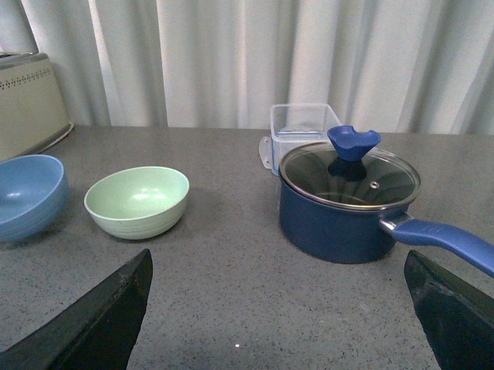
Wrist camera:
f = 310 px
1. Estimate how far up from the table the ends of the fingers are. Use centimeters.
approximately 19.4 centimeters
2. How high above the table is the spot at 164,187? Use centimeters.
approximately 2.7 centimeters
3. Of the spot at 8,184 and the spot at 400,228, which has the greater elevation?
the spot at 400,228
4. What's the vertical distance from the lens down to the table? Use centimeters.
approximately 26.5 centimeters
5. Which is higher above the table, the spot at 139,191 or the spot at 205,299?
the spot at 139,191
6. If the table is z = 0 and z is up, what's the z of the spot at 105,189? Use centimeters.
approximately 4.8 centimeters
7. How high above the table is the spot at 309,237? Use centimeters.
approximately 3.0 centimeters
